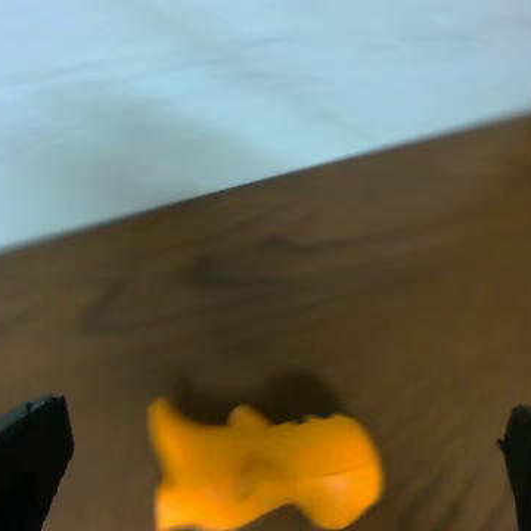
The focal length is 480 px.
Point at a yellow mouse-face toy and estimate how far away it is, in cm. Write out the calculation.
Position in the image: (247, 466)
Endpoints: (161, 464), (379, 464)
Span in pixels = 379 - 161 = 218 px
Real span ≈ 13.9 cm
Depth = focal length · real span / span in pixels = 480 · 13.9 / 218 = 30.6 cm
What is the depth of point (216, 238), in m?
0.440
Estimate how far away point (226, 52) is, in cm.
34.8
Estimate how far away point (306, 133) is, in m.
0.460
